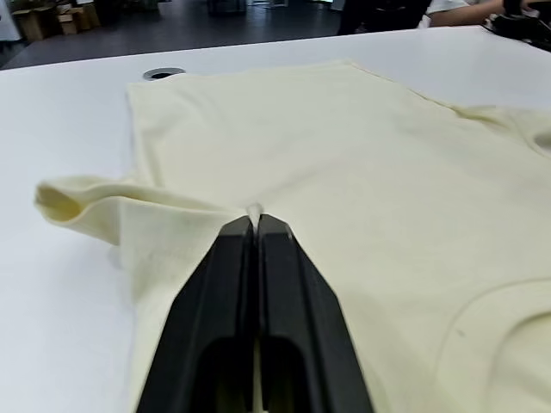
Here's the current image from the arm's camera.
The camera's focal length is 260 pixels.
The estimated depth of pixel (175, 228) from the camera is 4.6 in.
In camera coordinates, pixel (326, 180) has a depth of 8.0 in.
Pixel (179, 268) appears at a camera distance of 4.5 in.
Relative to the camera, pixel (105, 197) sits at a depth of 4.7 in.
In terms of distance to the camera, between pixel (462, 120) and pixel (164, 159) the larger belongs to pixel (462, 120).
